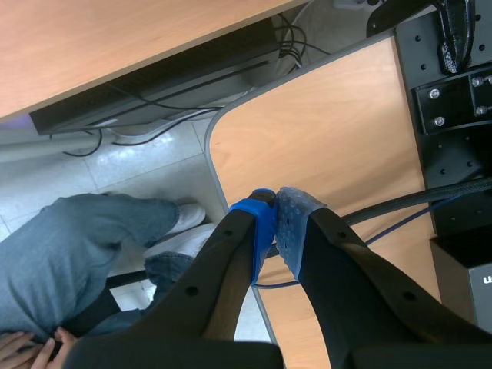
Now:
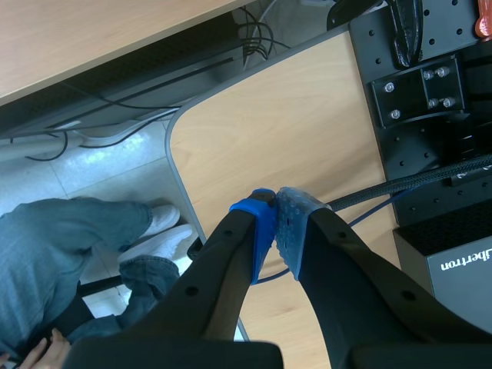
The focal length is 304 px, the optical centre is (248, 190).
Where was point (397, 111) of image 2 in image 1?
[441, 118]
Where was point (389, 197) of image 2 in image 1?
[427, 206]
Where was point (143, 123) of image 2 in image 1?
[173, 123]
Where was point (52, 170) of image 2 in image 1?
[86, 165]
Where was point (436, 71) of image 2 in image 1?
[486, 78]
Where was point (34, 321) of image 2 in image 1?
[67, 310]
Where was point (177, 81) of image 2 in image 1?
[212, 82]
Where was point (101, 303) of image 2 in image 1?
[126, 296]
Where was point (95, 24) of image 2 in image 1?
[144, 27]
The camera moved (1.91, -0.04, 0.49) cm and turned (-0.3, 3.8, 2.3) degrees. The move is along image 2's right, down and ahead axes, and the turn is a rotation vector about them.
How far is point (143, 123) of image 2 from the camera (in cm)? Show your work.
Match in image 1: (173, 123)
Lens distortion: small
With the camera's turn undone = (173, 123) rotated by (0.3, -3.8, -2.3) degrees = (148, 124)
Disparity in x = 148 − 143 = 5 px, too small to triangulate
Estimated depth ≈ 110.2 cm
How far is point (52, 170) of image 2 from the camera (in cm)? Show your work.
Match in image 1: (86, 165)
Lens distortion: small
With the camera's turn undone = (86, 165) rotated by (0.3, -3.8, -2.3) degrees = (58, 170)
Disparity in x = 58 − 52 = 6 px, too small to triangulate
Estimated depth ≈ 114.0 cm
